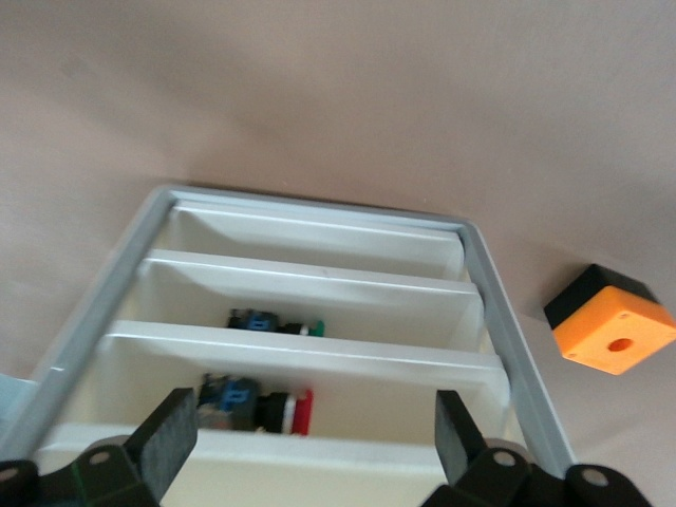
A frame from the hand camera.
Is the top drawer @ (318, 465) nearer than 100 millimeters to the camera or not? -> No
Is point (321, 336) nearer than 600 millimeters to the camera or not? -> Yes
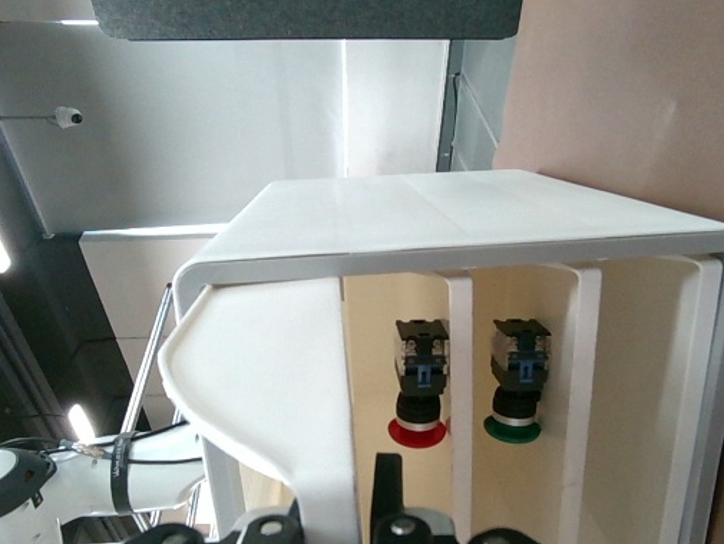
Is the green-capped button @ (515, 382) nearer than 700 millimeters to the camera or not? -> Yes
Is the red-capped button @ (416, 391) nearer than 180 millimeters to the camera or not? -> No
